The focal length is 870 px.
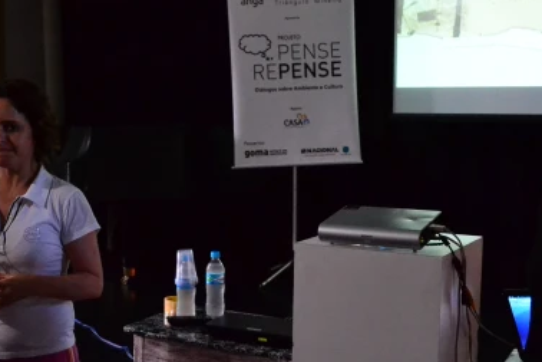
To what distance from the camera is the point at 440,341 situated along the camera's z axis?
1.95 m

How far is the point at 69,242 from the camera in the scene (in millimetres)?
2141

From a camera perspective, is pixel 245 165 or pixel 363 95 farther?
pixel 363 95

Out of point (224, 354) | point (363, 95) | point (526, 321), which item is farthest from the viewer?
point (363, 95)

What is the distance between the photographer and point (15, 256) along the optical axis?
2.08 m

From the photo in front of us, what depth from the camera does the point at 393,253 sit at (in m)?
1.97

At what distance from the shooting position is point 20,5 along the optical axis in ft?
22.7

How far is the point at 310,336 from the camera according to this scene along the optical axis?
2100 mm

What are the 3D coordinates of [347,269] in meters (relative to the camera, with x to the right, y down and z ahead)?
(0.17, 0.20, 2.03)

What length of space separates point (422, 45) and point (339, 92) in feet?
4.53

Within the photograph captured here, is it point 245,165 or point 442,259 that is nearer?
point 442,259

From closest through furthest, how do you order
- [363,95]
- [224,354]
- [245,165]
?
[224,354], [245,165], [363,95]

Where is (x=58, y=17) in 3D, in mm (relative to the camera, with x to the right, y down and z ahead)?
(-1804, -1385, 7209)

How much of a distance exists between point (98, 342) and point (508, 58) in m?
2.45

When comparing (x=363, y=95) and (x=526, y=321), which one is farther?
(x=363, y=95)

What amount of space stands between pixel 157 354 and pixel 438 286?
93 cm

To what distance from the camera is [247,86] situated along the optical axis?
135 inches

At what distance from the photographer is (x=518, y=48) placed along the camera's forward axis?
4.44 m

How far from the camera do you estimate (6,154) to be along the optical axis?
6.95 feet

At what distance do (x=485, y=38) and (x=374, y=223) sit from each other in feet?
8.93

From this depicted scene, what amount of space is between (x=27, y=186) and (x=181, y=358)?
681 millimetres

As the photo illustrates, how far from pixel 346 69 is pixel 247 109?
42cm

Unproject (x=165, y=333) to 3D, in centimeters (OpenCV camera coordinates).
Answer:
(-30, 43, 244)
